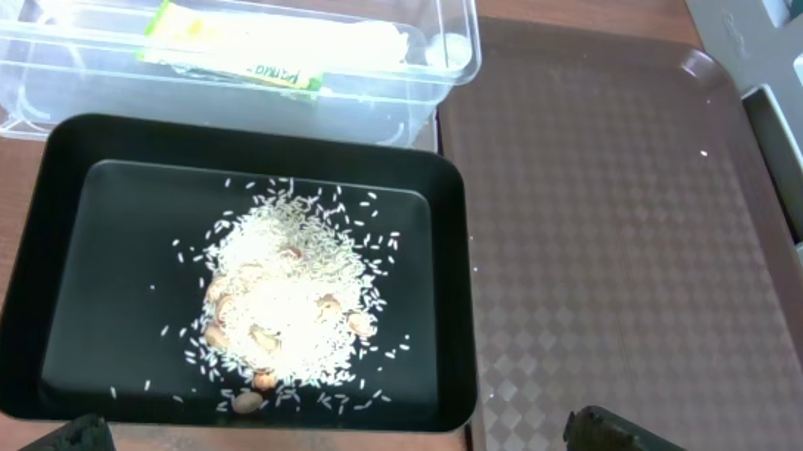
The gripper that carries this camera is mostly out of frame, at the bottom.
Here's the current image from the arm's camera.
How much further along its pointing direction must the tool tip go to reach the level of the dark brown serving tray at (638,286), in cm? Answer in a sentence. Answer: To be level with the dark brown serving tray at (638,286), the gripper must still advance 25.6 cm.
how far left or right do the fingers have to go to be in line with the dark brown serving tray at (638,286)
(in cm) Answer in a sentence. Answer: The lateral shift required before the jaws line up with the dark brown serving tray at (638,286) is 23.6 cm right.
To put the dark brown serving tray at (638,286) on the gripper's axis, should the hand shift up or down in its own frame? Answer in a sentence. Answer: For pointing at the dark brown serving tray at (638,286), the required vertical shift in the tool frame is down.
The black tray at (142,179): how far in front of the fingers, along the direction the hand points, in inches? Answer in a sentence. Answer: In the pointing direction, the distance still to close between the jaws and the black tray at (142,179) is 10.0 in.
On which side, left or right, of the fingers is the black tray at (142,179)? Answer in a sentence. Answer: To center on the black tray at (142,179), the arm must translate left.
